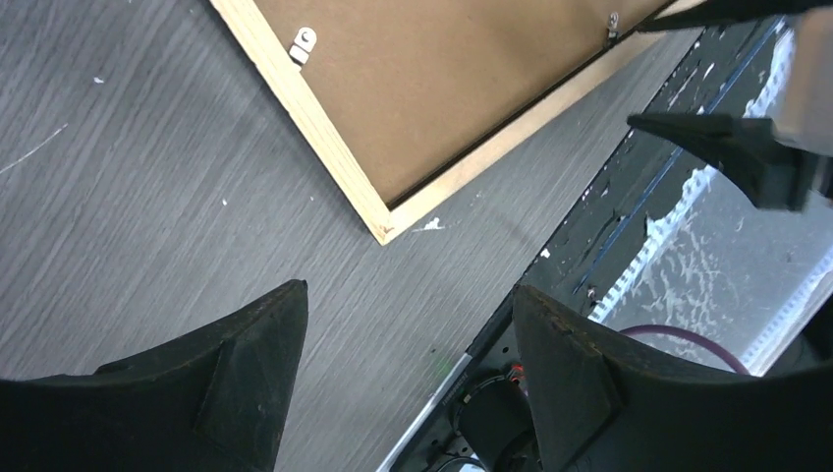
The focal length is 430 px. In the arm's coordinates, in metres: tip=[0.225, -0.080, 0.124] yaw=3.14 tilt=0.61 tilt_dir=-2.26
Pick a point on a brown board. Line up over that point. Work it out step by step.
Brown board: pixel (406, 95)
Going straight down, the gripper lands at: (331, 198)
Error right in the picture ≈ 0.044 m
Error up in the picture ≈ 0.055 m
Picture right, in the arm's axes = (cos(yaw), sin(yaw)) = (cos(3.14), sin(3.14)) = (-1.000, 0.002)
Picture up, in the arm's axes = (-sin(yaw), cos(yaw)) = (-0.002, -1.000)
Move = error right × picture right + error up × picture up = 0.044 × (-1.000, 0.002) + 0.055 × (-0.002, -1.000) = (-0.044, -0.055) m
Target = tip + move = (0.225, -0.080) + (-0.044, -0.055) = (0.181, -0.135) m
Length of the move = √((-0.044)² + (-0.055)²) = 0.070 m
Lined up already (within 0.02 m)? 0.070 ≥ 0.02, so no
